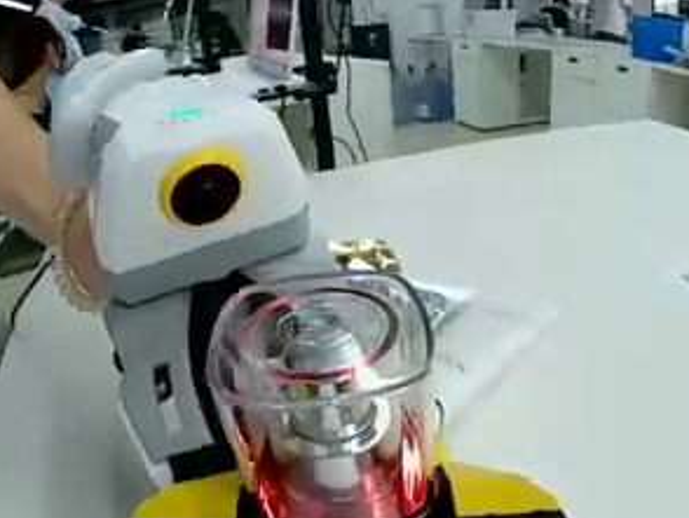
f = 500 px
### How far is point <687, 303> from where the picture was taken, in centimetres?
The camera is 34.3 cm from point <687, 303>.

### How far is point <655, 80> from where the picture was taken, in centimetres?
The camera is 207.5 cm from point <655, 80>.

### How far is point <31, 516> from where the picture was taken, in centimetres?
The camera is 22.3 cm from point <31, 516>.

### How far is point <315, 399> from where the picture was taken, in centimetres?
The camera is 8.3 cm from point <315, 399>.

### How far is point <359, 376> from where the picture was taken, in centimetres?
The camera is 8.3 cm from point <359, 376>.

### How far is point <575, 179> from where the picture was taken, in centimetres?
The camera is 62.4 cm from point <575, 179>.

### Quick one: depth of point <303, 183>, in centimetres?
Roughly 17.4 cm from the viewpoint.

